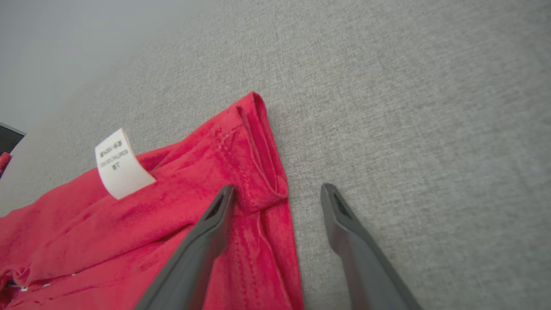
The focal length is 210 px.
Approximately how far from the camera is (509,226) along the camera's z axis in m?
0.063

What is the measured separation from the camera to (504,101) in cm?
7.6

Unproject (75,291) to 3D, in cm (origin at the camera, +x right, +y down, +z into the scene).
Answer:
(-11.3, 7.8, 11.5)

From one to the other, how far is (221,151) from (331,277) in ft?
0.227

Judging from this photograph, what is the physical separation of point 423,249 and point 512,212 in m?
0.030

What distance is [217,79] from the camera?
15.7 centimetres

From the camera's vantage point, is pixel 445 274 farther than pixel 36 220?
No

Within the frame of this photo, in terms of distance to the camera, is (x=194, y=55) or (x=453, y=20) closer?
(x=453, y=20)

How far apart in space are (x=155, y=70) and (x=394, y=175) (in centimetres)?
23.5

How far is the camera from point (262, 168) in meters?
0.095

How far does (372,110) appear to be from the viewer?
97 mm

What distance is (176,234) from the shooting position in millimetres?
105

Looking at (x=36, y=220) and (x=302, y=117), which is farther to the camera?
(x=36, y=220)

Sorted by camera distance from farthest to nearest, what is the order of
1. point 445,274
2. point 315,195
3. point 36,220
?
1. point 36,220
2. point 315,195
3. point 445,274

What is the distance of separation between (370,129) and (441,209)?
0.132 feet

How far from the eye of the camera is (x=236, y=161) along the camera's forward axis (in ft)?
0.317

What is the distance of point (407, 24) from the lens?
10.9 cm

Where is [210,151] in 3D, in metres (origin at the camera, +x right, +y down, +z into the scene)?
(-0.032, -0.002, 0.106)

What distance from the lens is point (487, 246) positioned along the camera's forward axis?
0.064m

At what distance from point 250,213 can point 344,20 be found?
0.127m

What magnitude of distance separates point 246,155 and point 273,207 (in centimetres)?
2.6

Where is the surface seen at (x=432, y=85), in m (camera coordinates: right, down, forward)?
(0.068, -0.030, 0.090)

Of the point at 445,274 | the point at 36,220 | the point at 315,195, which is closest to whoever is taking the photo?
the point at 445,274
